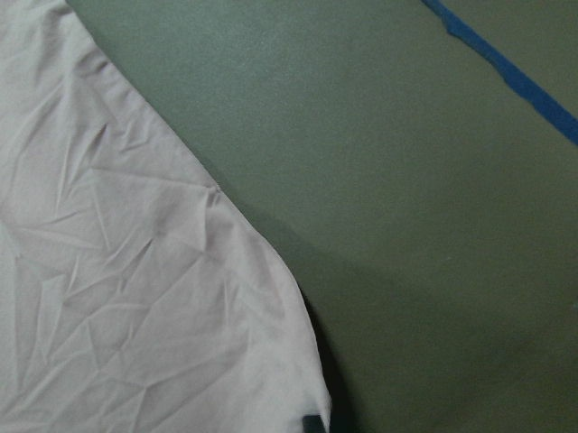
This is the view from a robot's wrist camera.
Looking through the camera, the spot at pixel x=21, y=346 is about nine inches away.
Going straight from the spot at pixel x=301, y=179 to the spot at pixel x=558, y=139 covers five inches.
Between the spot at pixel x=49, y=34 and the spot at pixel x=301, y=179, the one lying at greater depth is the spot at pixel x=49, y=34.
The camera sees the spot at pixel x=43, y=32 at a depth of ten inches.
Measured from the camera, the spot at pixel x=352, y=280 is eight inches away.
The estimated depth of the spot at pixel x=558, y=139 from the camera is eight inches.
